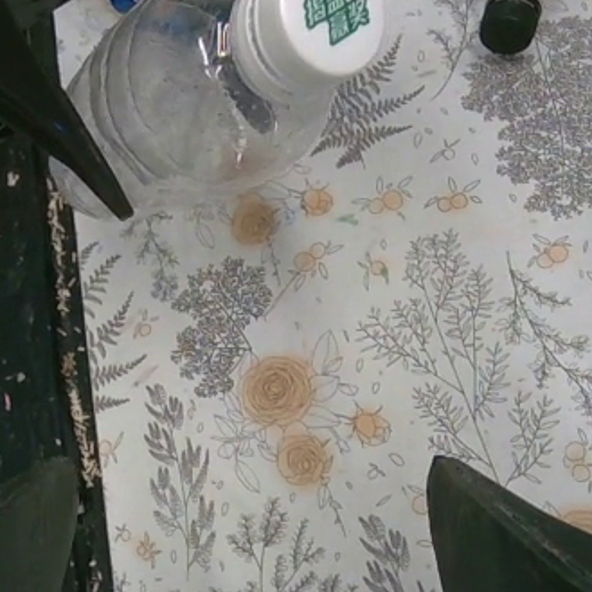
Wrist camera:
If this photo were mirrored top-to-bottom, would the white cap near (306, 24) appear on the right or left of the bottle near (204, 96)? Answer: right
Pick the item nearer the photo's right edge: the white cap near (306, 24) or the bottle near (204, 96)? Answer: the white cap
